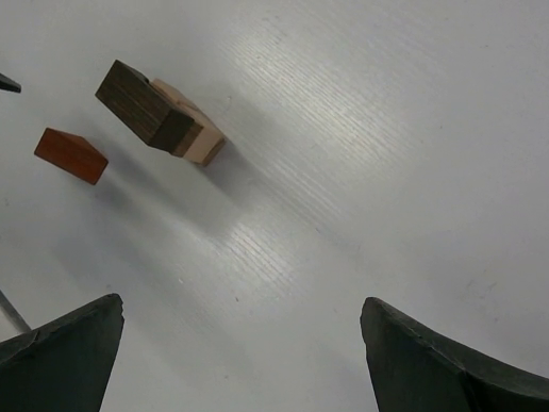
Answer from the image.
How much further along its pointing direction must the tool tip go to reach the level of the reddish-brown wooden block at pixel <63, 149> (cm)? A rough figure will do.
approx. 23 cm
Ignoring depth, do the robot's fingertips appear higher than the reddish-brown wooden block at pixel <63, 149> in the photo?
no
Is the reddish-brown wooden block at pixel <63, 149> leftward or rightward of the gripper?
left
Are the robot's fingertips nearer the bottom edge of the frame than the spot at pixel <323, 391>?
no
